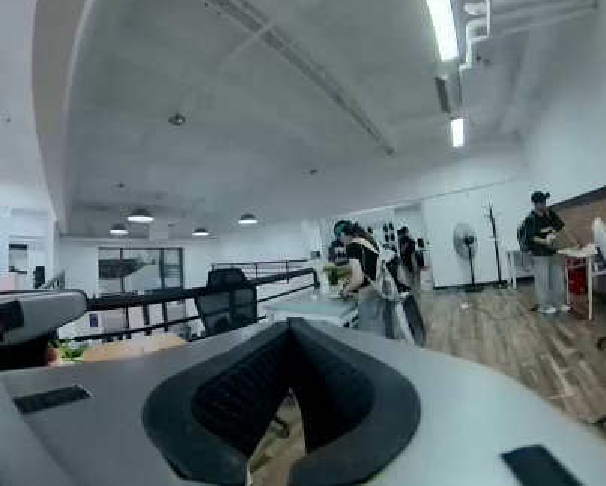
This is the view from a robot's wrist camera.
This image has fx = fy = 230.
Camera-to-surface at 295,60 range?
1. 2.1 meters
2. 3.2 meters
1
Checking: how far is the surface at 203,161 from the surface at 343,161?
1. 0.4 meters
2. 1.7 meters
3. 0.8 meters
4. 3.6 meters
4
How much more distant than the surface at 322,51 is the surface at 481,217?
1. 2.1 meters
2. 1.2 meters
1
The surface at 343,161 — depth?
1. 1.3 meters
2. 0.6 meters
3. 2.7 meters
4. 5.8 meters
4
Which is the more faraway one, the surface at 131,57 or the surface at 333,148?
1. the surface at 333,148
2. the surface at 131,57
1
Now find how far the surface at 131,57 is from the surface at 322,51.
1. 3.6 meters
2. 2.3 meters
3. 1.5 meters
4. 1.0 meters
2
